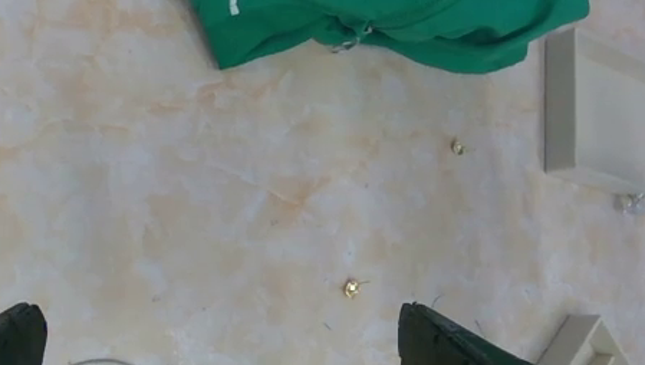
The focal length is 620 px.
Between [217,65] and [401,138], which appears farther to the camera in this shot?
[401,138]

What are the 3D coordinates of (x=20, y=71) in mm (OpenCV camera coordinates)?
(-175, -66, 344)

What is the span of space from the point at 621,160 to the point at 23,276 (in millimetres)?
577

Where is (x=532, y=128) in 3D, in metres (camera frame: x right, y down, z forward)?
(0.185, -0.047, 0.602)

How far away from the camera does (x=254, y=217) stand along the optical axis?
0.417 metres

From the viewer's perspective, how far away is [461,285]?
1.698 feet

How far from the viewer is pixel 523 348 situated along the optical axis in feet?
1.791

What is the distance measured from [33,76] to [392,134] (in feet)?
0.891

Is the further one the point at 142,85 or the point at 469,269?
the point at 469,269

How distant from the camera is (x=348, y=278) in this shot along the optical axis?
45.3cm

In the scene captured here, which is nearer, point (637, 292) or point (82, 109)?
point (82, 109)

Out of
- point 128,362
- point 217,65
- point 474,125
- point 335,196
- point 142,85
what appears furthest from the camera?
point 474,125

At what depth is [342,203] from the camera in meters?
0.462

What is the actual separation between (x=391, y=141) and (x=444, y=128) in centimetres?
6.0

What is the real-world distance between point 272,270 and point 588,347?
0.313 meters

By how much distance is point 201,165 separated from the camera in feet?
1.313

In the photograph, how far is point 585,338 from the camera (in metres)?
0.550

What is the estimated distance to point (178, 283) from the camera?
376 millimetres

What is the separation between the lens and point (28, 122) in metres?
0.340

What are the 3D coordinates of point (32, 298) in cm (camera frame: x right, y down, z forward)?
(-16.2, 6.4, 32.3)

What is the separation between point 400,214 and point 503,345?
0.148 m

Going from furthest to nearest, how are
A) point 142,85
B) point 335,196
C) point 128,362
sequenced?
1. point 335,196
2. point 142,85
3. point 128,362

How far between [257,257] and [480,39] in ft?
0.708
